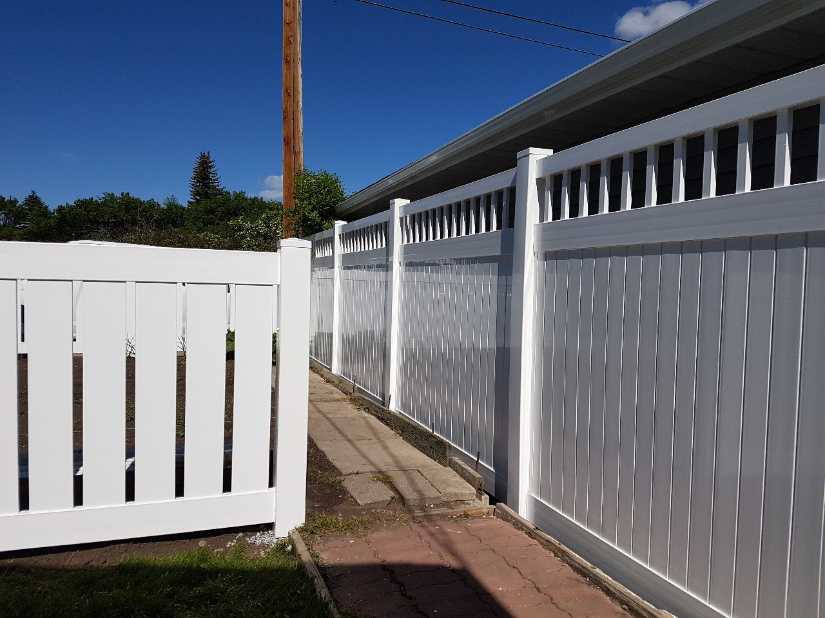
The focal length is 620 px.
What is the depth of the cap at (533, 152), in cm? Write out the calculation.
Opposite edges: (516, 155), (553, 150)
Actual size ≈ 18.9 cm
Size in the image = √((553 − 516)² + (155 − 150)²) = 37 px
Distance from the camera = focal length × actual size ÷ size in the image = 620 × 18.9 ÷ 37 = 316.7 cm
